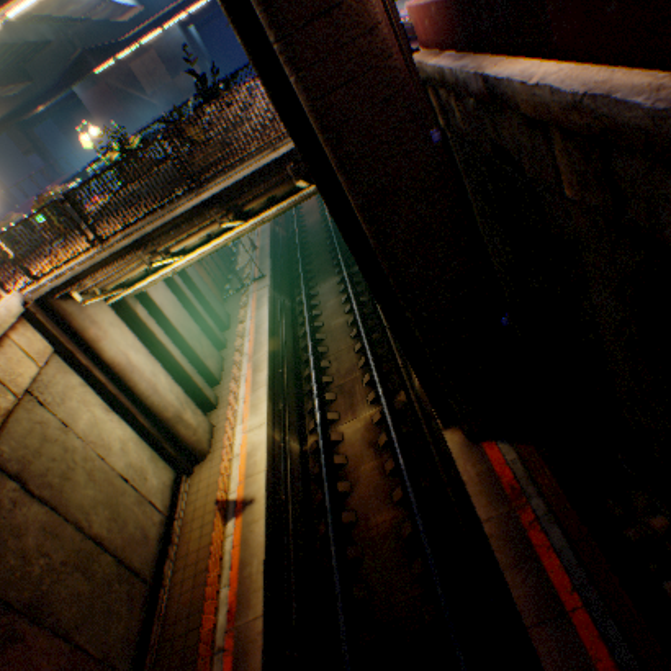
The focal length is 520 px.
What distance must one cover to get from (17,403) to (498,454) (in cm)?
950

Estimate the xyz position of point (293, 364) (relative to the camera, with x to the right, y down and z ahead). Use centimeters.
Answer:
(-152, 117, 1940)

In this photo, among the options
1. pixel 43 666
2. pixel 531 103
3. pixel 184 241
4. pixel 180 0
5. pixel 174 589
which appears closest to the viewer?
pixel 531 103

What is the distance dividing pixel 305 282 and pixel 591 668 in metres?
20.2

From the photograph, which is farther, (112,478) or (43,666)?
(112,478)

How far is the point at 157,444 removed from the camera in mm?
13937

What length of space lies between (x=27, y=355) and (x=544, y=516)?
10787mm

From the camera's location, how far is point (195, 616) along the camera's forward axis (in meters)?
10.3

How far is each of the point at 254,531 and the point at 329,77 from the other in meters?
9.07

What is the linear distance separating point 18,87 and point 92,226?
42235mm

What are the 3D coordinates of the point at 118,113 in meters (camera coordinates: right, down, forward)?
(-22.50, -22.65, 57.79)

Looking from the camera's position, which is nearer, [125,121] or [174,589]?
[174,589]

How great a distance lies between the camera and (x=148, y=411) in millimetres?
13818

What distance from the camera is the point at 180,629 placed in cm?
1024

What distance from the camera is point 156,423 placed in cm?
1401

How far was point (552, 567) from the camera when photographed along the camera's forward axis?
25.2 ft

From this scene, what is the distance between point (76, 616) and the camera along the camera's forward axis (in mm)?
9076

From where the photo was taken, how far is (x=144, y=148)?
35.8 feet

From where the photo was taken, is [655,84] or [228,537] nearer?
[655,84]

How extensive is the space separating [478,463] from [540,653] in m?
3.70

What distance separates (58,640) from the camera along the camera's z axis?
8524 millimetres

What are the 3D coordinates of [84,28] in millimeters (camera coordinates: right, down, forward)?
(-20176, -24358, 45473)

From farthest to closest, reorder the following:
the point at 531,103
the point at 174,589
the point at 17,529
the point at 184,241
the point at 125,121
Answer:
1. the point at 125,121
2. the point at 184,241
3. the point at 174,589
4. the point at 17,529
5. the point at 531,103
